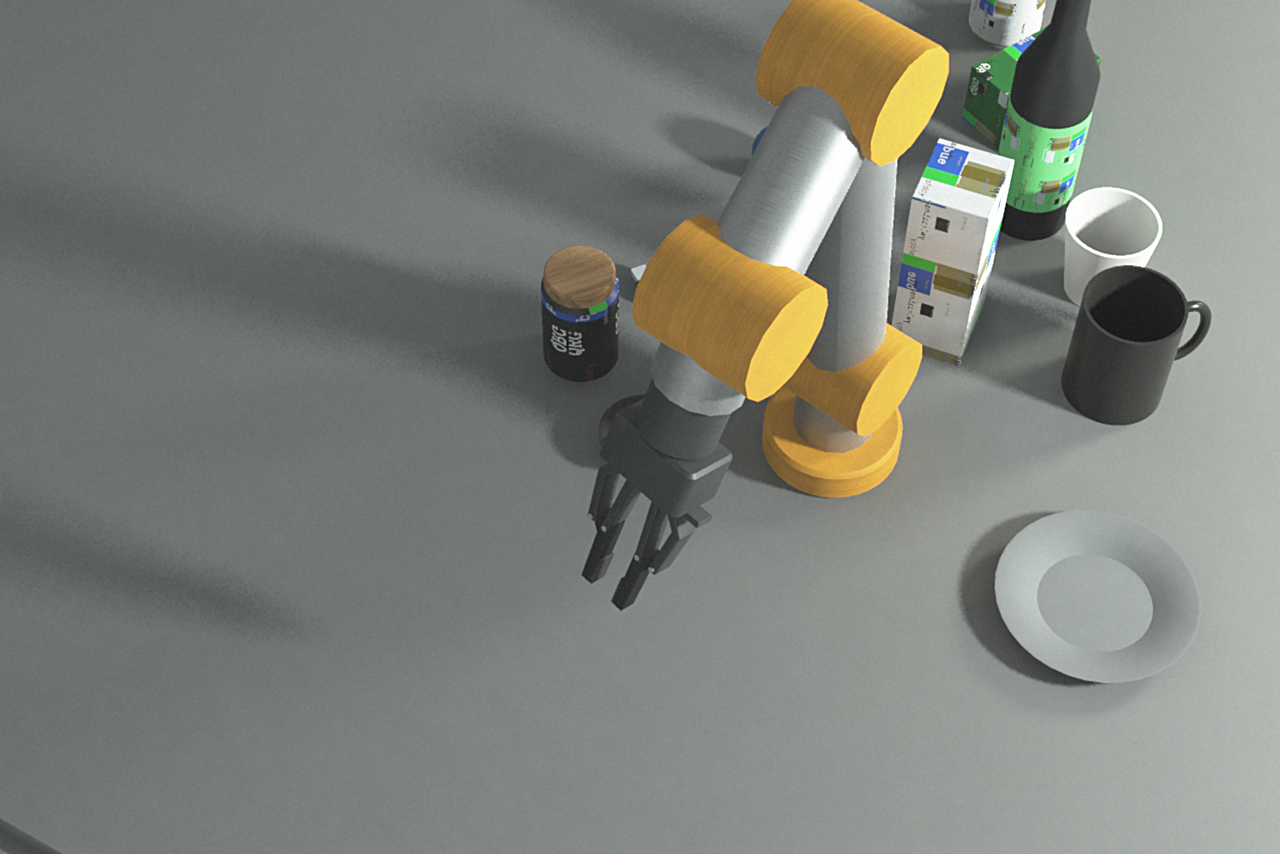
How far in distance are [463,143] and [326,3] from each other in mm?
255

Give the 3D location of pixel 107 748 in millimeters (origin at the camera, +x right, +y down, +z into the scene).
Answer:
(-427, 258, 1724)

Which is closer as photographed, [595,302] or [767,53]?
[767,53]

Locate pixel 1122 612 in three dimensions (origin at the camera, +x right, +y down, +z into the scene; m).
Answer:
(0.406, 0.156, 1.807)

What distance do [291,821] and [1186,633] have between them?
0.746 m

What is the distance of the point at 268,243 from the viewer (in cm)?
205.3

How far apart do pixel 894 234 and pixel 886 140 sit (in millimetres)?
577

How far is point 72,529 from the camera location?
185.2cm

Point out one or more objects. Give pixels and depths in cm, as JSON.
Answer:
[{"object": "cup", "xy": [1107, 234], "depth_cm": 201.9}, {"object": "mug", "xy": [1122, 367], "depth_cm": 186.6}]

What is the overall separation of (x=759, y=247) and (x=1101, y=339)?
504mm

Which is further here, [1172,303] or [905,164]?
[905,164]

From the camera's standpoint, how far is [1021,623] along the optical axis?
178.8cm

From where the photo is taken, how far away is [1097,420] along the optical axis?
1931mm

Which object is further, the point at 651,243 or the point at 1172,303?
the point at 651,243

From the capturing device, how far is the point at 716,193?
209.9cm

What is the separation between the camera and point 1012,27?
2.200 m

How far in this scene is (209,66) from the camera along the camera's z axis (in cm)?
219.9

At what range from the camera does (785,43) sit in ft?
4.891
